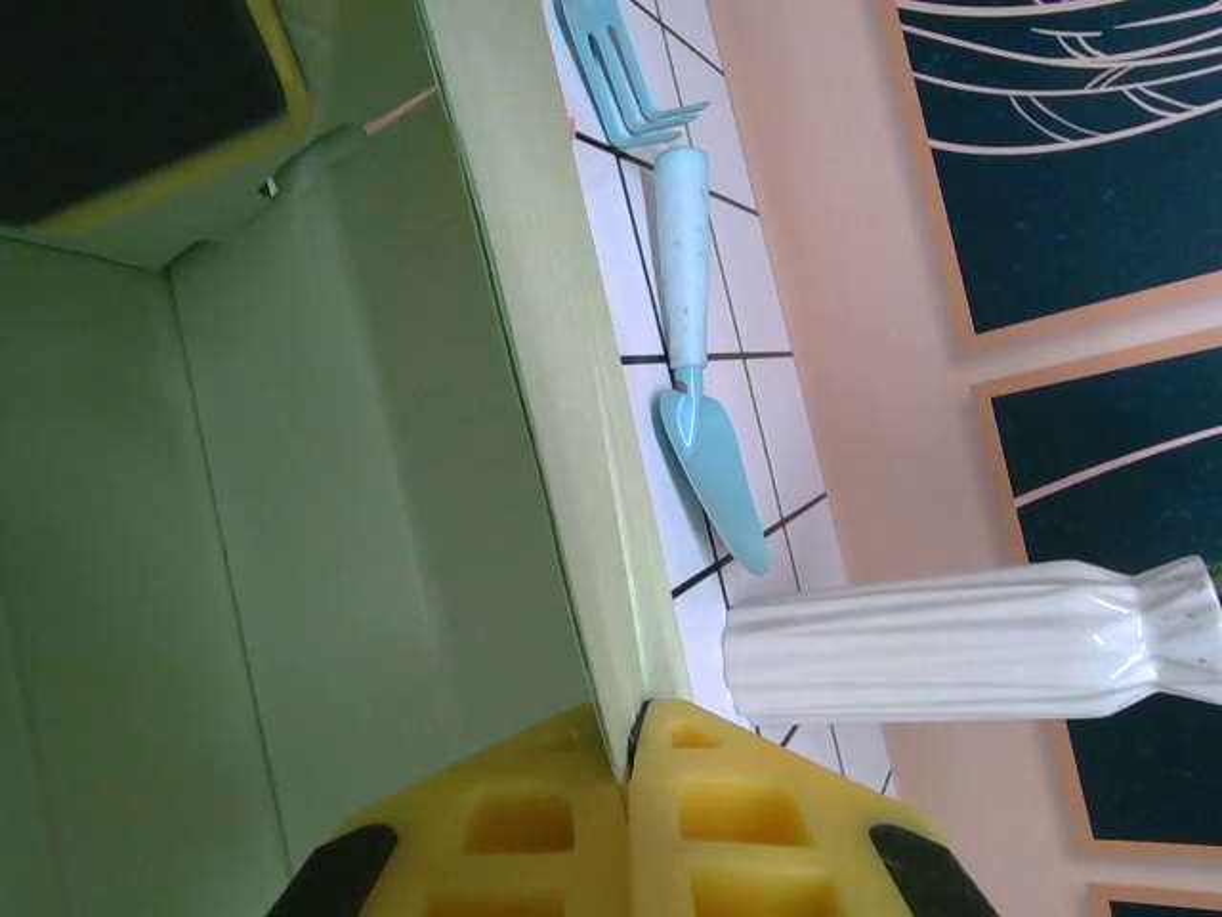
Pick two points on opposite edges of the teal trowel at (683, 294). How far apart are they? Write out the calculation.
Real span ≈ 17.8 cm
Edge pixels: (662, 155), (722, 540)
Apparent span = √((722 − 662)² + (540 − 155)²) = 390 px
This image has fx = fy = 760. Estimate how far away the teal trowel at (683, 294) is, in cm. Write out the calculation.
Distance from the camera = focal length × real span ÷ apparent span = 760 × 17.8 ÷ 390 = 34.7 cm
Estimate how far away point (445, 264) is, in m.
0.12
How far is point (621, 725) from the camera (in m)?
0.07
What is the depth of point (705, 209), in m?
0.35
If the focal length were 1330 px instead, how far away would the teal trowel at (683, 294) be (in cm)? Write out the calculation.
Distance from the camera = focal length × real span ÷ apparent span = 1330 × 17.8 ÷ 390 = 60.7 cm
